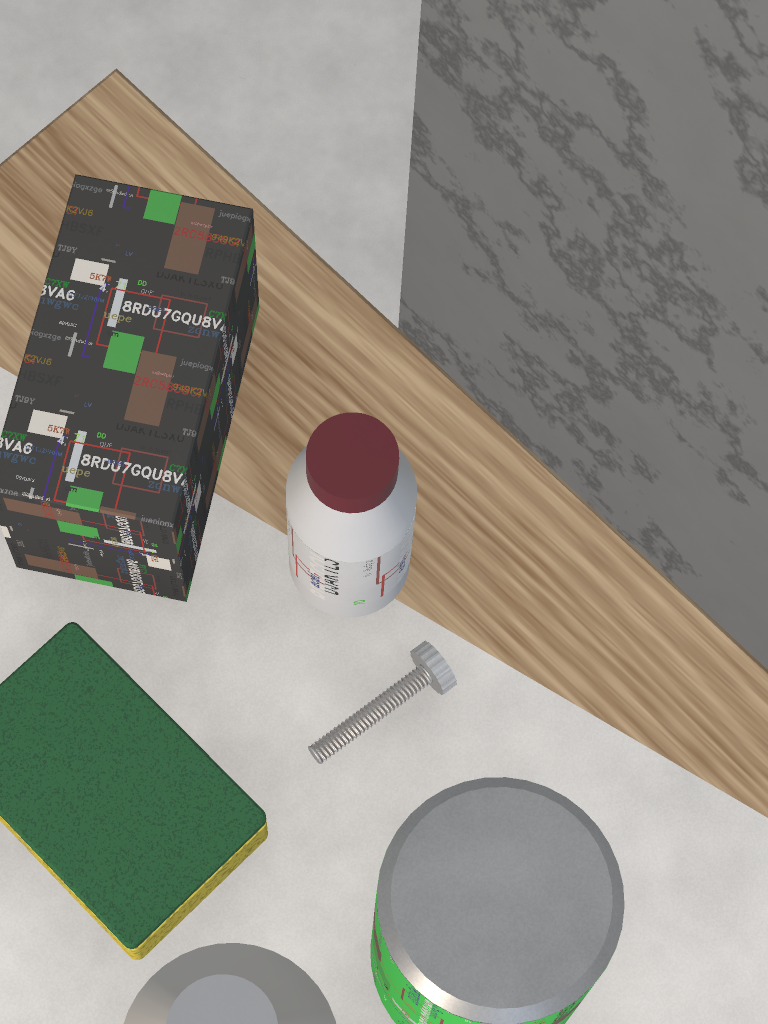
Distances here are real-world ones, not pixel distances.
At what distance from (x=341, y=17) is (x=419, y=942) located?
1.36 m

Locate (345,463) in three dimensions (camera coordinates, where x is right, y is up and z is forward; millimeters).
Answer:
(-12, 16, 730)

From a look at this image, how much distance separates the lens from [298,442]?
2.769 feet

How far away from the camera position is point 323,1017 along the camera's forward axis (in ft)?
2.14

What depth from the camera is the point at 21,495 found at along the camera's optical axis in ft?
2.45

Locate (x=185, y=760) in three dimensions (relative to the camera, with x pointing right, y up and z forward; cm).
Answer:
(-6.7, -8.4, 77.0)

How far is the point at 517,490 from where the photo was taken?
0.84m

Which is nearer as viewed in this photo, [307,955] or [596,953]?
[596,953]

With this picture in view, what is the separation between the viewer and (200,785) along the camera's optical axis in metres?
0.77

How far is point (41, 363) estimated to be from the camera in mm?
763

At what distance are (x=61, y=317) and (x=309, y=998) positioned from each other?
25.2 centimetres

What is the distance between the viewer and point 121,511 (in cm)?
74.6

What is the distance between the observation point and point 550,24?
40.44 inches

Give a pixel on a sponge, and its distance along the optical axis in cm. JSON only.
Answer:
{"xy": [116, 793], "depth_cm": 76.5}

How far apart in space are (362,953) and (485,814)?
11.8 centimetres

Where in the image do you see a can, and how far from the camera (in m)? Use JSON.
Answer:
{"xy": [494, 907], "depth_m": 0.675}

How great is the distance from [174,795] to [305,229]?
1.14 meters

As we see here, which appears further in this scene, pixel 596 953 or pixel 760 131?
pixel 760 131

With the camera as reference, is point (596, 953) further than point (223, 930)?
No
